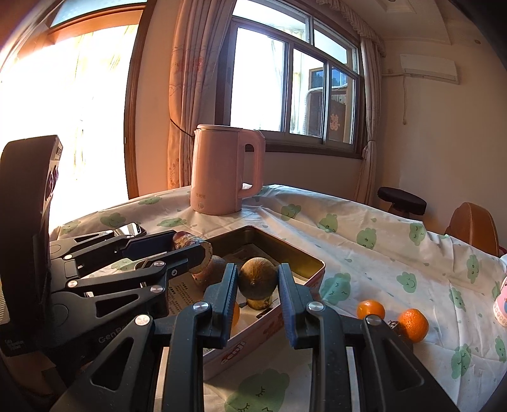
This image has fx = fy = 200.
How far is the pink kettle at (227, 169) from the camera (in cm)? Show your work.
Actual size ≈ 21.1 cm
Edges: (224, 214), (231, 126)
Apparent size = √((231 - 224)² + (214 - 126)²) = 88 px
Distance from the camera = focal length × actual size / apparent size = 200 × 21.1 / 88 = 48.0 cm
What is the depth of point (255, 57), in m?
1.09
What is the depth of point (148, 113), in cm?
83.5
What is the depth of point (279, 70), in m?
1.24
